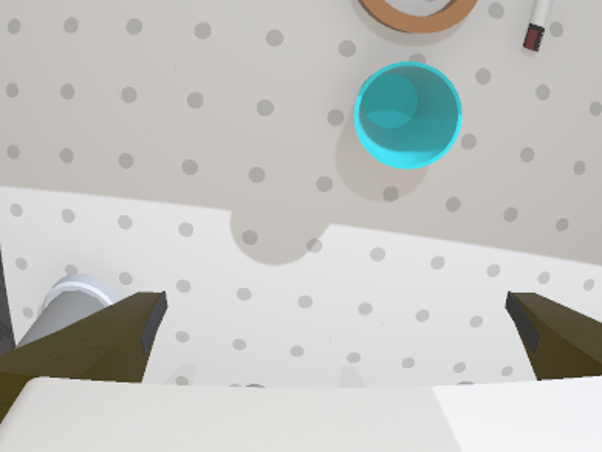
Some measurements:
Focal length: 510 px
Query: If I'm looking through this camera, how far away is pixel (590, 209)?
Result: 445 millimetres
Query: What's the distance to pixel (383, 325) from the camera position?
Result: 492 millimetres
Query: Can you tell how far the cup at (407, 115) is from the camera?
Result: 413 millimetres
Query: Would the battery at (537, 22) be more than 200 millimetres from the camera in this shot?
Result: yes
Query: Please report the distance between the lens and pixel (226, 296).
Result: 481 millimetres
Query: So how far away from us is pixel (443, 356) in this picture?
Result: 507 millimetres
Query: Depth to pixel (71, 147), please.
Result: 426 millimetres
